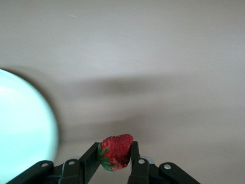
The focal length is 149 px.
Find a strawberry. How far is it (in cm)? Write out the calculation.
Pixel: (115, 151)
Opposite edges: (113, 136), (118, 169)
Apparent size = √((118 - 113)² + (169 - 136)²) = 33 px
True size ≈ 3.0 cm
Distance from the camera = focal length · true size / apparent size = 149 · 3.0 / 33 = 13.5 cm
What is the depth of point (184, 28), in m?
0.230
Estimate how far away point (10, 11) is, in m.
0.218
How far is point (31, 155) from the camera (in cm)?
23.9
